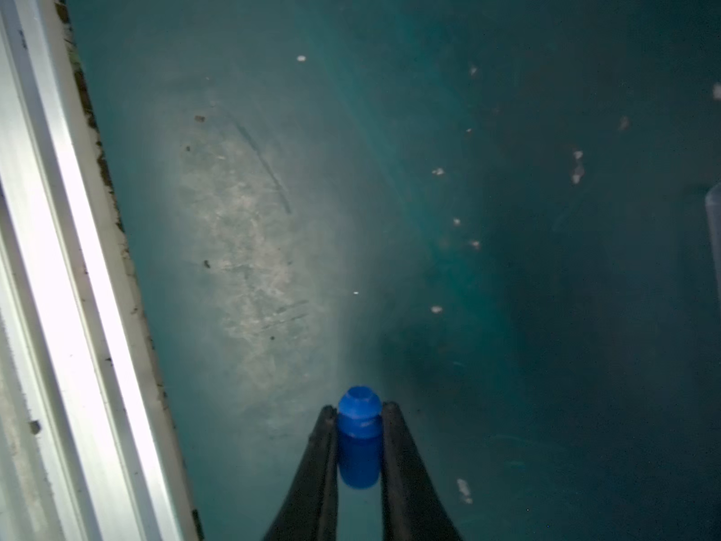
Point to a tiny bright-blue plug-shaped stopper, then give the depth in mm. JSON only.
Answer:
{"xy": [360, 440], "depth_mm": 85}

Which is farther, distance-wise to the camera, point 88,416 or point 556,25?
point 88,416

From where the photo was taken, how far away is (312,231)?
13.2 centimetres

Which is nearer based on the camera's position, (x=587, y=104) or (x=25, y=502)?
(x=587, y=104)

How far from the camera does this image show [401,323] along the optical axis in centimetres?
13.6

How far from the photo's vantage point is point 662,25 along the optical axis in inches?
4.73

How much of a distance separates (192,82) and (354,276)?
10.7 cm

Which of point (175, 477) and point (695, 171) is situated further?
point (175, 477)

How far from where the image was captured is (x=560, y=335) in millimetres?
134

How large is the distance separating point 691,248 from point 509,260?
0.074 metres

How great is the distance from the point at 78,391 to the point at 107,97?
12.8 centimetres

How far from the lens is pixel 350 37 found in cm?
12.4

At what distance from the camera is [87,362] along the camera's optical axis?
0.466 ft

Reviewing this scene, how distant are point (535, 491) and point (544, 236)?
0.106 metres

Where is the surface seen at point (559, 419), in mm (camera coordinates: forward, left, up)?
(138, -86, -60)

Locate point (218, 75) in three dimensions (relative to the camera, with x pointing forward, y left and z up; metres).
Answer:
(0.127, 0.062, 0.080)

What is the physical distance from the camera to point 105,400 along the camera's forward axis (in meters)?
0.144

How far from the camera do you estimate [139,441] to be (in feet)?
0.475
